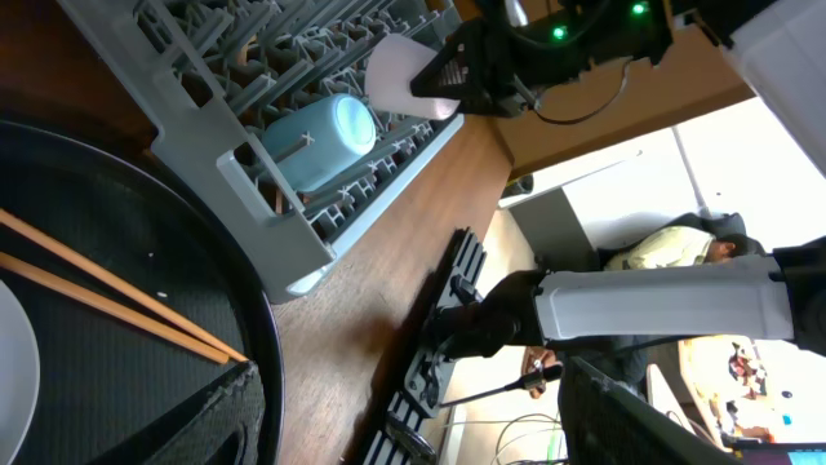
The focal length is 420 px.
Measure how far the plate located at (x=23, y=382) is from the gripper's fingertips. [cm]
26 cm

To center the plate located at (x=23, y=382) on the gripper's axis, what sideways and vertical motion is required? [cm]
left 22 cm; down 11 cm

